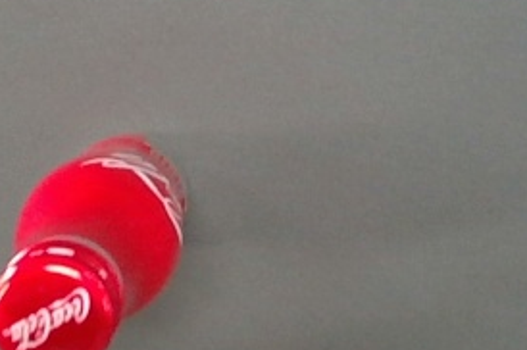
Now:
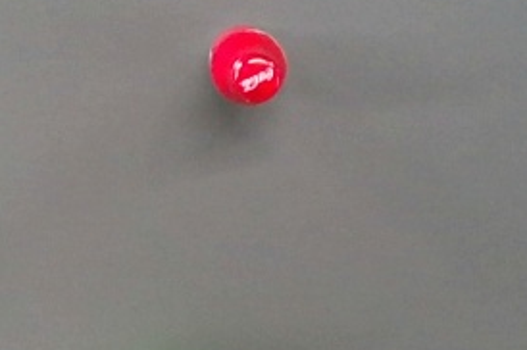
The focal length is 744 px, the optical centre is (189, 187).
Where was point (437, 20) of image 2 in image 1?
[487, 71]
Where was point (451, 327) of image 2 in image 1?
out of view
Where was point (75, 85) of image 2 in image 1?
out of view
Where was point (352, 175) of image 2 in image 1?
out of view
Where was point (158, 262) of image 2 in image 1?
out of view
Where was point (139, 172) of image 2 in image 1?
out of view
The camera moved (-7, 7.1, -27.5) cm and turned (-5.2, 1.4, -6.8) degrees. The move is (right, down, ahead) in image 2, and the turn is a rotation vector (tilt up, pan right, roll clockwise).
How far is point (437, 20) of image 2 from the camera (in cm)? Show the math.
Same point in image 1: (487, 71)
Lens distortion: small
Without the rotation = (487, 71) rotated by (5.2, -1.4, 6.8) degrees = (486, 38)
Shift in x = 486 - 437 = 49 px
Pixels from centre = 486 - 189 = 297 px
Depth = (focal length * move right - pixels from centre * move ahead) / shift = (744 * (-7) - 297 * (-27.5)) / 49 = (-5208 - (-8167.5)) / 49 = 2959.5 / 49 = 60.4 cm
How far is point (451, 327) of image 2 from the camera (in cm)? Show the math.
Same point in image 1: out of view, so can't triangulate
Estimated depth: about 66.6 cm
